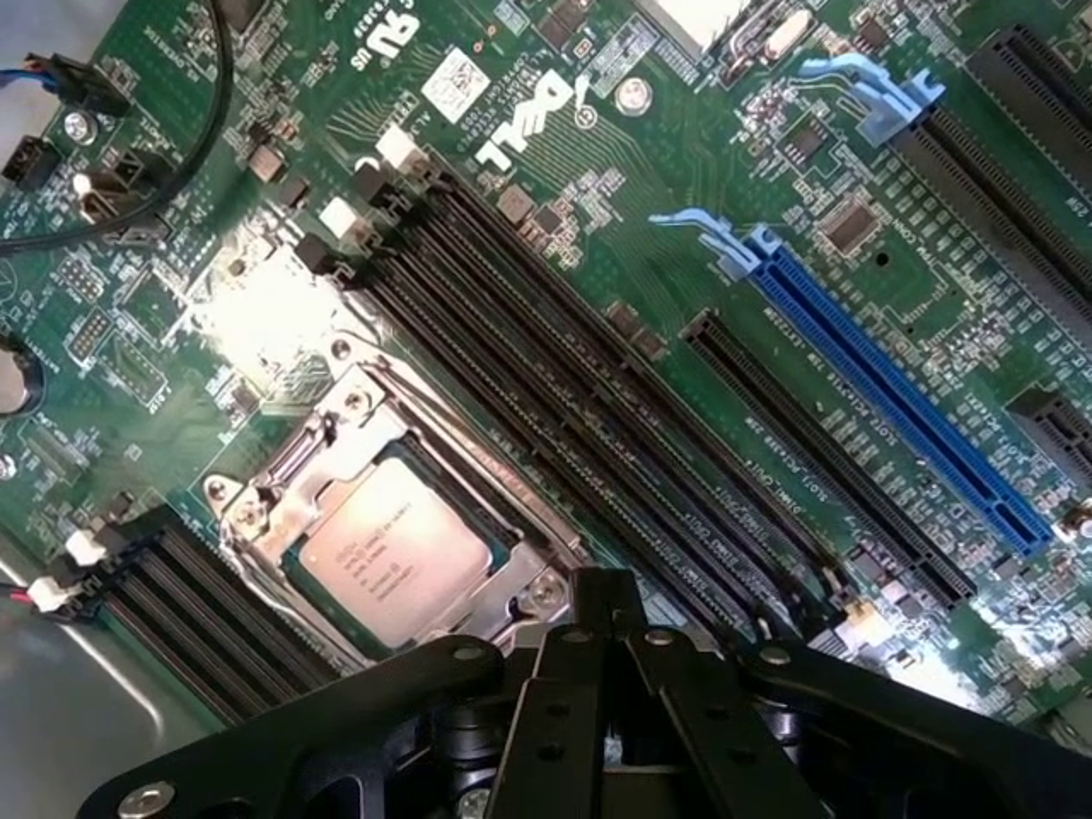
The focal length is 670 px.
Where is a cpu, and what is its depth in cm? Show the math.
Position in the image: (393, 550)
Opposite edges: (343, 504), (446, 606)
Apparent size = √((446 − 343)² + (606 − 504)²) = 145 px
Physical size ≈ 3.8 cm
Depth = focal length × physical size ÷ apparent size = 670 × 3.8 ÷ 145 = 17.6 cm
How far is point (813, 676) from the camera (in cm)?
9.9
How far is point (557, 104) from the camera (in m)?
0.15
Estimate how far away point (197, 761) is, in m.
0.08
